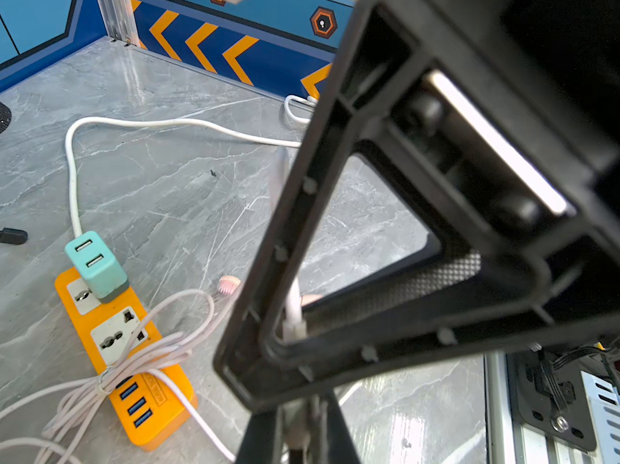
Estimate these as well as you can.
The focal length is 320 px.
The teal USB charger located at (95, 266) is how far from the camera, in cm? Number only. 25.1
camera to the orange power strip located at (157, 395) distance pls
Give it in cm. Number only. 24.3
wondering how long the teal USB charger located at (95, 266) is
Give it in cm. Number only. 5.6
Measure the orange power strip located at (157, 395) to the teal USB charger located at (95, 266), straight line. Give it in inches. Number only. 4.1
